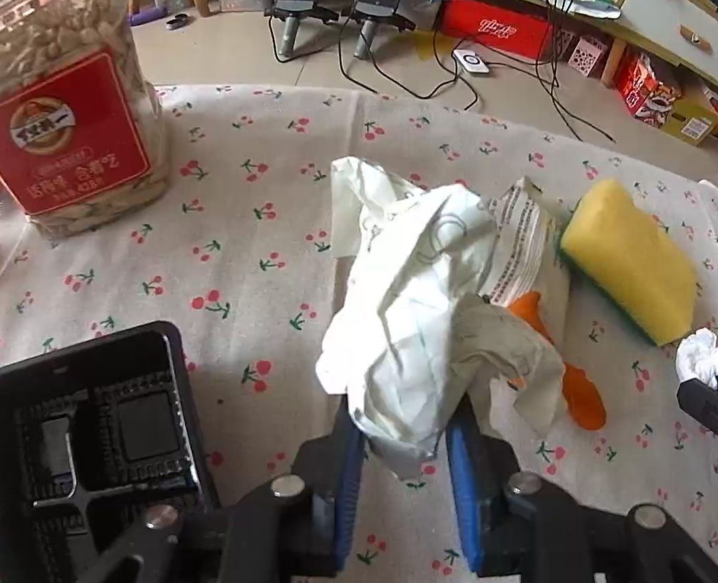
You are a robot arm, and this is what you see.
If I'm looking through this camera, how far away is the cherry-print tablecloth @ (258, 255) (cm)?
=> 19.3
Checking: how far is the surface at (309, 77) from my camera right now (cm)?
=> 75.8
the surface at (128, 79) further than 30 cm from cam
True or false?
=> False.
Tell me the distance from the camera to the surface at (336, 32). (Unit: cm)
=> 84.4
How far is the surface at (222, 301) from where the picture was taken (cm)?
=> 18.2
